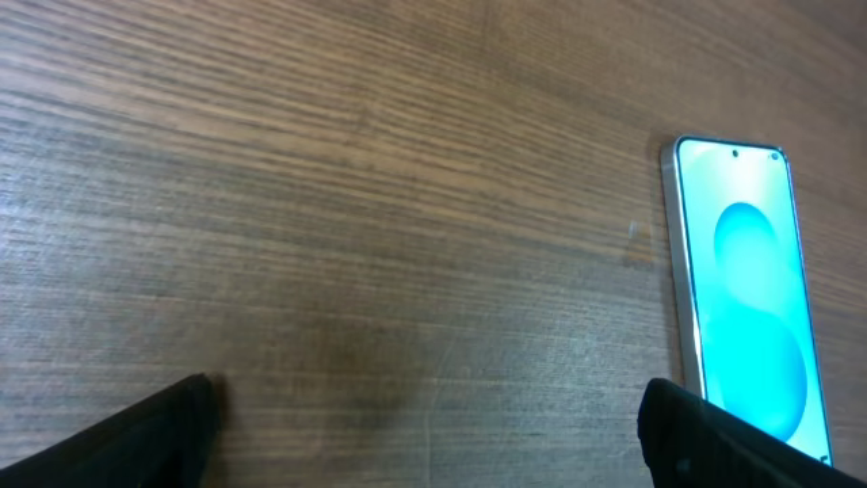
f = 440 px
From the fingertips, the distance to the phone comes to 5.5 inches.
